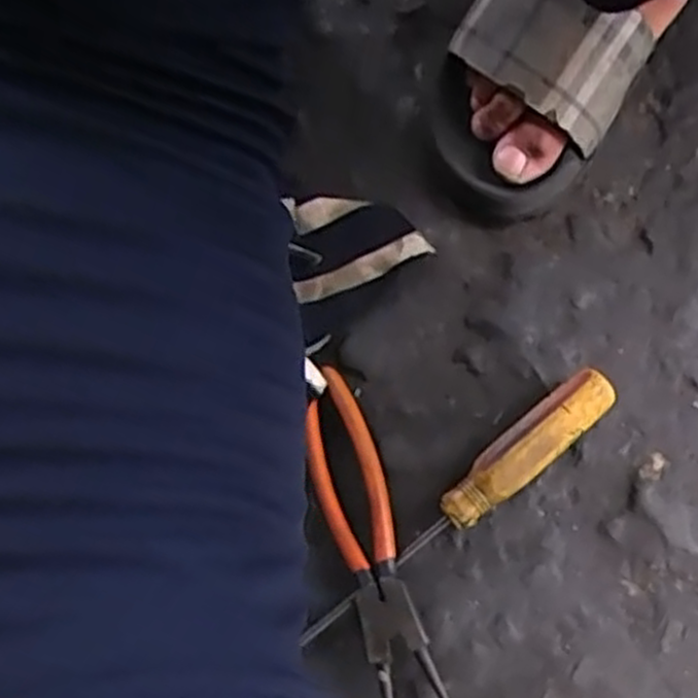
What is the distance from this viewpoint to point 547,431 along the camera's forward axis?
0.42 meters

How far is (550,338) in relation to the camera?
18.53 inches

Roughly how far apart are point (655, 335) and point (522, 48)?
180 mm

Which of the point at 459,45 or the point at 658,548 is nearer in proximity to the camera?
the point at 658,548

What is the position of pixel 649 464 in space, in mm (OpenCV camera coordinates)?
(176, 67, 440)

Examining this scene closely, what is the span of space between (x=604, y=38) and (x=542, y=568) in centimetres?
30.2

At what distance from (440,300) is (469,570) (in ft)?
0.55

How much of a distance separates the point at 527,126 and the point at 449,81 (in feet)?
0.21

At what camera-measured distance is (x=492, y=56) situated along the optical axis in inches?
19.40

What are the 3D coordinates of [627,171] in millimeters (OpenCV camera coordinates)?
(178, -110, 508)

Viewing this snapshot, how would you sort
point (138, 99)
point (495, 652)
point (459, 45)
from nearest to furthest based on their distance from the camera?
point (138, 99) < point (495, 652) < point (459, 45)

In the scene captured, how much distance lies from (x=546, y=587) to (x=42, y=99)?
344 millimetres

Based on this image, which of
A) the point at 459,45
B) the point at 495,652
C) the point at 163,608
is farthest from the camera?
the point at 459,45

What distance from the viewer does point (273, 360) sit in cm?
19.3

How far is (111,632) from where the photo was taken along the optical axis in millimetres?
130

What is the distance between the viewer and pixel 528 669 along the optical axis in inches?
16.04

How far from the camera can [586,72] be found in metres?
0.47

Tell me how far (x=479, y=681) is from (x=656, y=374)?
20.8 centimetres

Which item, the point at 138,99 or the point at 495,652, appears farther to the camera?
the point at 495,652

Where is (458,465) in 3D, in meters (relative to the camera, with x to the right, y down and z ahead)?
(0.065, 0.069, 0.452)

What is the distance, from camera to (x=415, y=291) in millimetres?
496

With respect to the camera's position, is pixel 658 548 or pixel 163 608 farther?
pixel 658 548

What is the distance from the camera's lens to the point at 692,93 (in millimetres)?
519
